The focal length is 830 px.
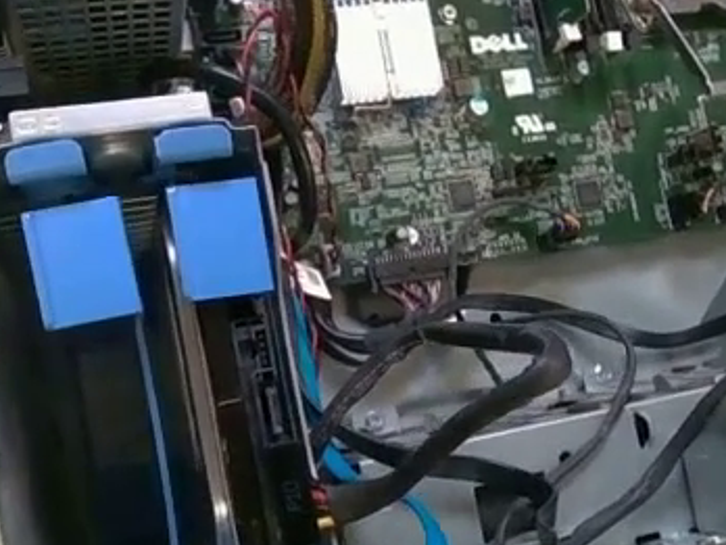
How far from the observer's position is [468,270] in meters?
0.357

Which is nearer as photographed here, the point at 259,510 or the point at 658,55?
the point at 259,510

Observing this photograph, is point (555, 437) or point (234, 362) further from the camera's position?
point (555, 437)

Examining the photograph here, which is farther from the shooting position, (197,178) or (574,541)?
(574,541)

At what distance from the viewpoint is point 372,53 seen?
346 millimetres

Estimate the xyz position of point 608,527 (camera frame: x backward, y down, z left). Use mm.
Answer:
(-246, 76, -73)

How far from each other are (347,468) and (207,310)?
0.233ft

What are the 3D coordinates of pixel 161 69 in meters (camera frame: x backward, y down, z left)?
(-0.273, -0.066, 0.066)

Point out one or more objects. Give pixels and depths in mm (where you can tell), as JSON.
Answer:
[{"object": "disk", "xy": [249, 395], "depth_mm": 179}, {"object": "blue wire", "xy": [430, 531]}]

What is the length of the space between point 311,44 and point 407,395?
0.146 metres

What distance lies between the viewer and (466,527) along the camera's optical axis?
0.805 ft

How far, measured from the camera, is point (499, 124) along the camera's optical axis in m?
0.364

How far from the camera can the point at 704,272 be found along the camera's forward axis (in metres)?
0.391

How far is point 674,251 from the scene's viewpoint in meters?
0.389

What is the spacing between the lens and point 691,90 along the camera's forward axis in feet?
1.296

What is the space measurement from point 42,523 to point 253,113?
0.455 feet

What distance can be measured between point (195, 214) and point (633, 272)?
0.843 feet

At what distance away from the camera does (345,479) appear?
0.223 m
